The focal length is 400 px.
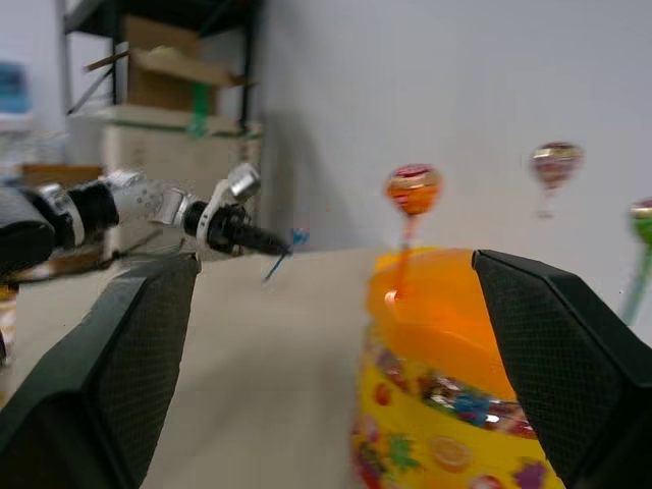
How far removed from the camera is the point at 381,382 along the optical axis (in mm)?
241

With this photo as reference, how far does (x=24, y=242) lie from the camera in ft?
1.067

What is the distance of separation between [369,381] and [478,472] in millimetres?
78

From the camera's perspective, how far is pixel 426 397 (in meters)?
0.213

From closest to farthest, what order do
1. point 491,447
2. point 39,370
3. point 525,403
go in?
point 39,370, point 525,403, point 491,447

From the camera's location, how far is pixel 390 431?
0.237 m

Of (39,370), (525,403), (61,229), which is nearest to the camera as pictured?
(39,370)

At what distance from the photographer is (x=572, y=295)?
69 millimetres

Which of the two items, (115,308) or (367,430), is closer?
(115,308)

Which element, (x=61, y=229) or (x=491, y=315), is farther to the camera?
(x=61, y=229)

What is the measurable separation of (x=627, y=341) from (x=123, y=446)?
0.259 ft

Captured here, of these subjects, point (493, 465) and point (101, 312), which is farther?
point (493, 465)

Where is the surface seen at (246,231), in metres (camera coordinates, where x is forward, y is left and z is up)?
(0.476, 0.087, 0.014)

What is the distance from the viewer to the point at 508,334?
0.085 meters

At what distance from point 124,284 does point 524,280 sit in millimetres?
76

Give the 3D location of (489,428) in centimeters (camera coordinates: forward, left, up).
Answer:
(19.3, -8.2, -9.0)

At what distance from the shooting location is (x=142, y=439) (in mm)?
67

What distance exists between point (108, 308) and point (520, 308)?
7.7 cm

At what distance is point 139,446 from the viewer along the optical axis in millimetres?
66

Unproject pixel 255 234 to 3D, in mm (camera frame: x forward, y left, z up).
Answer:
(479, 77, 11)

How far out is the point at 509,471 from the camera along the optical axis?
192mm

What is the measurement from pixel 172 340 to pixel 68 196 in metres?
0.375

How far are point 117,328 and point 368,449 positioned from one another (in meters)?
0.241
